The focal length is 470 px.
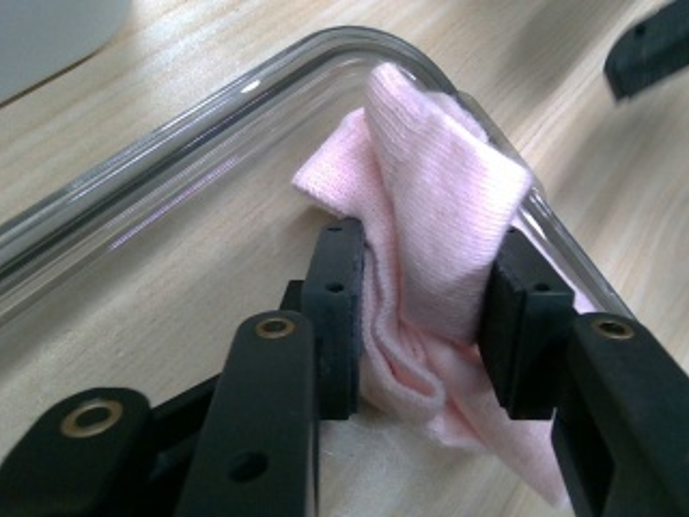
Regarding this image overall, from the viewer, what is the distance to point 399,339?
0.324 ft

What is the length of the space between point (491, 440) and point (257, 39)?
11.4cm

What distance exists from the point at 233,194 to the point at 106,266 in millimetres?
31

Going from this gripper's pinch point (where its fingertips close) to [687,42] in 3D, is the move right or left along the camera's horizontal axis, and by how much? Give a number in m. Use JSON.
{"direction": "right", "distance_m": 0.070}

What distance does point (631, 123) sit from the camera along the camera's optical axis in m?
0.17

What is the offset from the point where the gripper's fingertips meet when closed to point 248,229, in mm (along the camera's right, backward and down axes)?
(-42, -3, -9)

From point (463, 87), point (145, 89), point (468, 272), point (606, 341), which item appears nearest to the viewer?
point (606, 341)

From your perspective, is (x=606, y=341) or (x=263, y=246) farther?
(x=263, y=246)

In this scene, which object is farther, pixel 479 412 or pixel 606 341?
pixel 479 412

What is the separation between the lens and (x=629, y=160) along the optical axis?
16.9cm

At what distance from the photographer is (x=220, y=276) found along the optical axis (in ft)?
0.36

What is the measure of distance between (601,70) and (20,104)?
18.6 cm

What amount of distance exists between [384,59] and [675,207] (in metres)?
0.13

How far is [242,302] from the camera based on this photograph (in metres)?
0.11

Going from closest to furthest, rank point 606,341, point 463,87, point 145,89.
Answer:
point 606,341
point 145,89
point 463,87

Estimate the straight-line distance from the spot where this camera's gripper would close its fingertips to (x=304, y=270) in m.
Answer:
0.03

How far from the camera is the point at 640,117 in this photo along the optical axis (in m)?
0.18

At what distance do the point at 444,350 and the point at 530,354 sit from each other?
0.096 feet

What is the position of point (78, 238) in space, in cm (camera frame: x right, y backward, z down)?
(-5.4, -10.1, -0.4)

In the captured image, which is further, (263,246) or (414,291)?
(263,246)

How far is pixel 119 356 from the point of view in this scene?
0.10 metres

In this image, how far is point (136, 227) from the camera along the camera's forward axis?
0.10 meters

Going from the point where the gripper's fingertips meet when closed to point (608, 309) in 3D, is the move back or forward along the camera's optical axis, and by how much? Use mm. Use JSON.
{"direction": "forward", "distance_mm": 39}

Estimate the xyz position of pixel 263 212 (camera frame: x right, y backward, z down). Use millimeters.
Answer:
(-19, -115, -11)

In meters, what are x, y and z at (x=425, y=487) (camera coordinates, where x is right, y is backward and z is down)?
(0.020, -0.116, 0.058)

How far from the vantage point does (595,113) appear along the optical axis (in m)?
0.17
